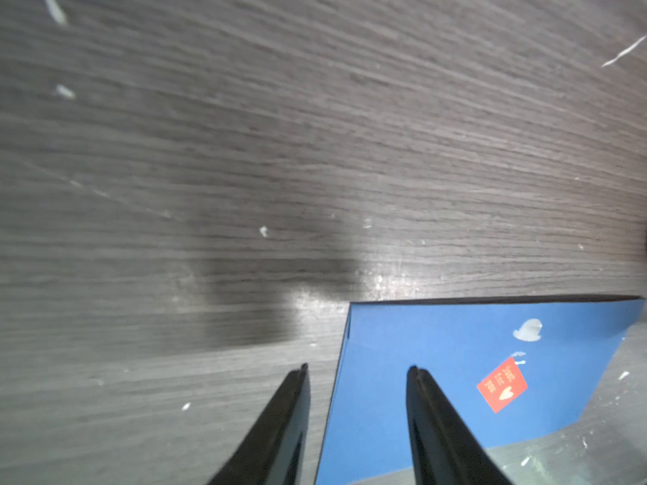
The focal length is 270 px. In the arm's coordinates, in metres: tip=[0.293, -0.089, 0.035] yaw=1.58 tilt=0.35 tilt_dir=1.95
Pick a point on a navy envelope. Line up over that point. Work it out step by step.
Navy envelope: pixel (457, 339)
Where the gripper would land: (334, 344)
Gap right in the image ≈ 0.064 m
Gap up in the image ≈ -0.014 m
Image right, in the arm's axes = (cos(yaw), sin(yaw)) = (cos(1.58), sin(1.58)) = (-0.009, 1.000)
Image up, in the arm's axes = (-sin(yaw), cos(yaw)) = (-1.000, -0.009)
Move = gap right × image right + gap up × image up = 0.064 × (-0.009, 1.000) + (-0.014) × (-1.000, -0.009) = (0.013, 0.064) m
New position = tip + move = (0.293, -0.089) + (0.013, 0.064) = (0.306, -0.025) m
Length of the move = √(0.013² + 0.064²) = 0.065 m
Lined up before the move (within 0.02 m)? 0.065 ≥ 0.02, so no
